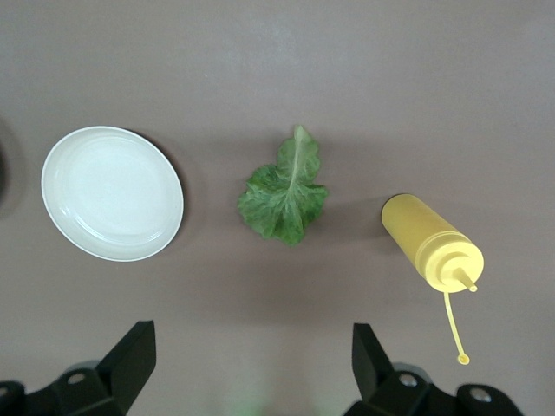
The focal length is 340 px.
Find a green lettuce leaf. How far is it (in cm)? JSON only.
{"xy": [284, 198], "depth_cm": 47.6}
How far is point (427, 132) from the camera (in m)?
0.462
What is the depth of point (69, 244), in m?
0.520
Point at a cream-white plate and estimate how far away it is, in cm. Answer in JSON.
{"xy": [113, 193], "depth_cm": 48.8}
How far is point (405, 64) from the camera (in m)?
0.435
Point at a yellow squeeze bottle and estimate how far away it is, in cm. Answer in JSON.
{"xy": [429, 238], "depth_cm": 35.6}
